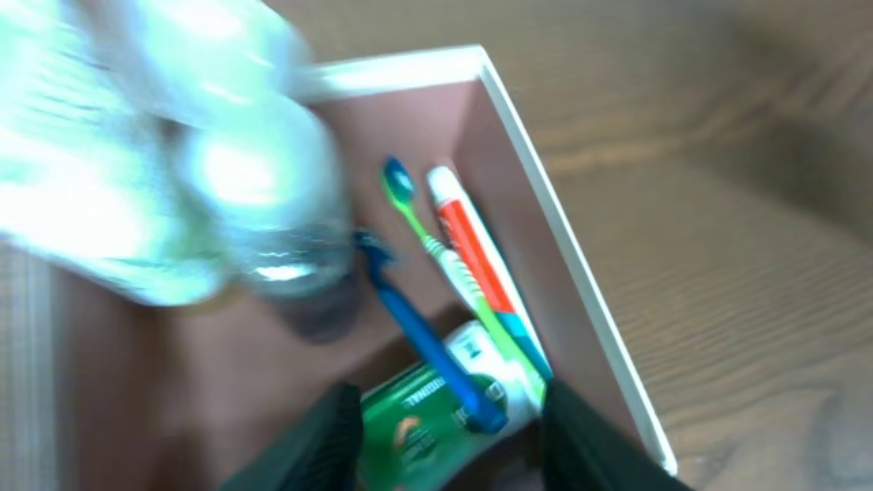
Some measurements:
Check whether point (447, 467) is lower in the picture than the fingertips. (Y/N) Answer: Y
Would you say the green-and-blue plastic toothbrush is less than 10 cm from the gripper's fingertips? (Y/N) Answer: N
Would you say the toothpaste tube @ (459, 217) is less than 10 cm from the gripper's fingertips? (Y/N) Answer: N
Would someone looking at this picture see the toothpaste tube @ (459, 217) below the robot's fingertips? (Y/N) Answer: N
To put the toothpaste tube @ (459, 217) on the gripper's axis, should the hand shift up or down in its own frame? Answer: down
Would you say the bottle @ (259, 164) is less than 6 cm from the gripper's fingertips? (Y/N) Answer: N
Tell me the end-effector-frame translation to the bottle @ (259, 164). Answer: 5.0 cm left, 3.8 cm up, 5.2 cm forward
